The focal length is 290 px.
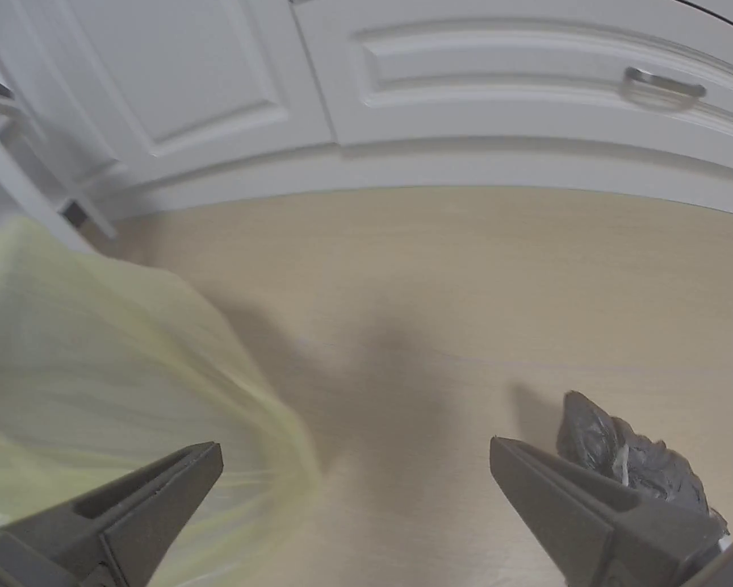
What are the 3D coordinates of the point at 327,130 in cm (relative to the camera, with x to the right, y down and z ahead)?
(-5.0, -21.4, 35.8)

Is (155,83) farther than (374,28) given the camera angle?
Yes

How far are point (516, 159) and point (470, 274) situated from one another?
174 millimetres

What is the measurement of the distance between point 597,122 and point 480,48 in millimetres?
159

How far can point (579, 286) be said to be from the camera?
266 mm

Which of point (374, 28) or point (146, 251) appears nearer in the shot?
point (374, 28)

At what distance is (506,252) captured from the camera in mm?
311

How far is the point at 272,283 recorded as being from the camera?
358 millimetres

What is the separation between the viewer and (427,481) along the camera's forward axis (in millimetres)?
202

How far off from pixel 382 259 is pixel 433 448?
209 millimetres

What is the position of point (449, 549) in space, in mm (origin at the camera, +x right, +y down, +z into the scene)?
(63, 183, 167)

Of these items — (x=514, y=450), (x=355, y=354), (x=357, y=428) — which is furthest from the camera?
(x=355, y=354)

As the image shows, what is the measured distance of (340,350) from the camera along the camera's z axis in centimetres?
28.7

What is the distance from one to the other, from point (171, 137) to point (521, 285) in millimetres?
554

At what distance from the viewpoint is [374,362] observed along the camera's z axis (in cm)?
27.1

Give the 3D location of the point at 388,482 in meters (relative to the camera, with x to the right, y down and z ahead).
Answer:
(0.019, 0.148, 0.208)

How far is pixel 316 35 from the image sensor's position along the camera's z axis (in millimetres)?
254

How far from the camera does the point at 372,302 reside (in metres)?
0.310

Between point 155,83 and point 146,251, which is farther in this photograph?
point 146,251

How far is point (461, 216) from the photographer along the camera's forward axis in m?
0.359

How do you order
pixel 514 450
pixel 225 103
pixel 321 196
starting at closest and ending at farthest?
pixel 514 450
pixel 225 103
pixel 321 196

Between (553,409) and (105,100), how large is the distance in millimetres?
731

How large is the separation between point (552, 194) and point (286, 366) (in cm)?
39.5
